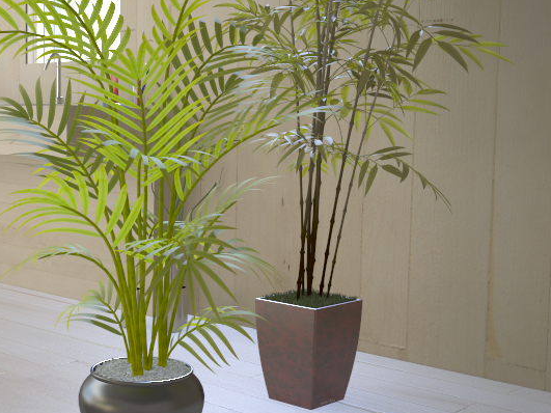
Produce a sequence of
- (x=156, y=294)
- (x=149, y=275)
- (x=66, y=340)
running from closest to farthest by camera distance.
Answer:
(x=156, y=294), (x=66, y=340), (x=149, y=275)

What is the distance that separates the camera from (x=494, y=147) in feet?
8.66

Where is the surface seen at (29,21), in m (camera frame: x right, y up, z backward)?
(-0.48, 0.36, -1.78)

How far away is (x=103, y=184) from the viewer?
166 cm

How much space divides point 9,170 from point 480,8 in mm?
2231

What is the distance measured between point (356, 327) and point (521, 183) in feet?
2.08

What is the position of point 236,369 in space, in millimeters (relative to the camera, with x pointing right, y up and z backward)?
(-116, -480, -2691)

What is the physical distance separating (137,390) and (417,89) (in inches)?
56.1

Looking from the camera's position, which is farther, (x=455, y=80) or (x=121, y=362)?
(x=455, y=80)

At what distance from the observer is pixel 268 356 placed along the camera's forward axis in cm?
238

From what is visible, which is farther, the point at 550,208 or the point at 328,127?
the point at 328,127

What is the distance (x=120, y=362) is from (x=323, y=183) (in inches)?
50.7

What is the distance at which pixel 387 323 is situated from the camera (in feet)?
9.50

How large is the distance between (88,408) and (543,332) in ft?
4.44

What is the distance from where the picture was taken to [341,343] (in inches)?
93.0

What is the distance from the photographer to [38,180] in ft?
12.6

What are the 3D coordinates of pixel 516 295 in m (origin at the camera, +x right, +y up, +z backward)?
(0.67, -0.25, -2.62)

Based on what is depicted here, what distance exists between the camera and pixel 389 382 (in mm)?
2610

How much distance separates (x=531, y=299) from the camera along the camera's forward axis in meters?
2.59

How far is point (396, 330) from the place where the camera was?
9.44 ft

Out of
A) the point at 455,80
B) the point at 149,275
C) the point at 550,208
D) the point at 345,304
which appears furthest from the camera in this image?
the point at 149,275

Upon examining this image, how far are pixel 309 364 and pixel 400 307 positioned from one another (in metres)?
0.65

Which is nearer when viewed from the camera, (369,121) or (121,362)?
(121,362)
